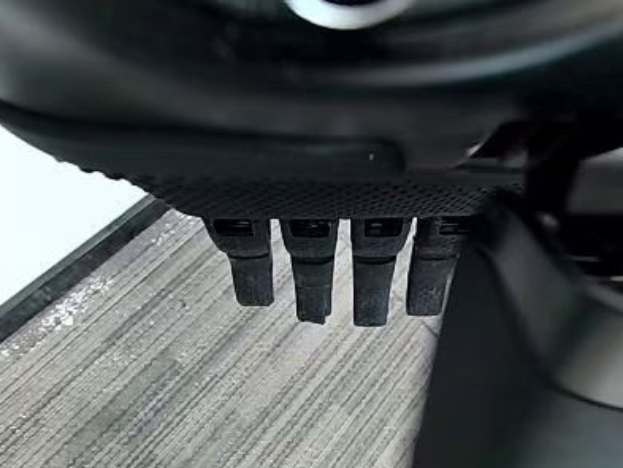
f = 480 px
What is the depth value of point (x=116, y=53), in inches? 2.1 inches.
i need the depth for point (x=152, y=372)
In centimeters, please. 54.2 centimeters.
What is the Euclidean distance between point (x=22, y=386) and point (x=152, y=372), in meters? 0.128 meters.
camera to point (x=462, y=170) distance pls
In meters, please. 0.061 meters.
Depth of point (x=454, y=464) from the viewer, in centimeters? 6.8 centimeters.
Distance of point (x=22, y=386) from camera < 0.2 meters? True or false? False.
